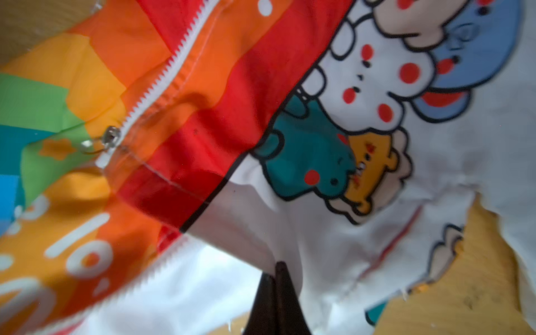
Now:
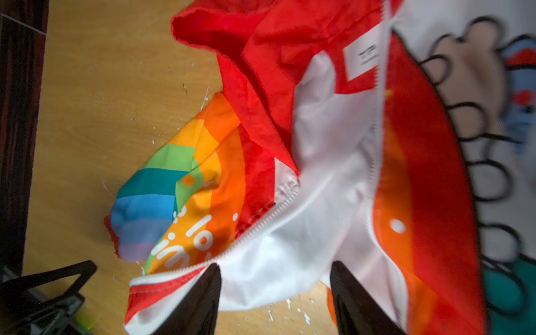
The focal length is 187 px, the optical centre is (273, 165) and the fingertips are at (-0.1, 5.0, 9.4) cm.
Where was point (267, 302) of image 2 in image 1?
[206, 329]
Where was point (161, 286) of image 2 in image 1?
out of view
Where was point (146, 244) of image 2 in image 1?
out of view
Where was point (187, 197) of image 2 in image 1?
[51, 178]
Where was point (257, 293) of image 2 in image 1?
[192, 320]
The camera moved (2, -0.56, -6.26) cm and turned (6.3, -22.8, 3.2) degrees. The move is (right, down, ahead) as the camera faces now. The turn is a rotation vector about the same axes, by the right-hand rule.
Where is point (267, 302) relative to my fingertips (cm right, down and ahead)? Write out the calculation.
Match in image 1: (206, 329)
Lens distortion: small
With the camera's turn undone = (206, 329) rotated by (-6.3, 22.8, -3.2) degrees = (290, 361)
Disparity in y = 361 − 302 = 59 px
Pixels from centre = 361 − 165 = 196 px
Depth = (focal length × move down − pixels from centre × move ahead) ÷ disparity = (187 × (-0.56) − 196 × (-6.26)) ÷ 59 = (-104.72 − (-1226.96)) ÷ 59 = 1122.24 ÷ 59 = 19.0 cm
Right of the camera ≈ -0.6 cm
Down from the camera ≈ 13.1 cm
From the fingertips = (right, down, depth) − fingertips = (-0.6, 13.1, 19.0) − (-0.1, 5.0, 9.4) = (-0.5, 8.1, 9.6) cm
Between the fingers? no
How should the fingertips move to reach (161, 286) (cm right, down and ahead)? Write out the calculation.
Match in image 1: out of view, so can't triangulate
Estimated depth ≈ 18.0 cm
Right of the camera ≈ -10.8 cm
Down from the camera ≈ 11.0 cm
From the fingertips = (right, down, depth) − fingertips = (-10.8, 11.0, 18.0) − (-0.1, 5.0, 9.4) = (-10.7, 6.0, 8.6) cm
Between the fingers? no
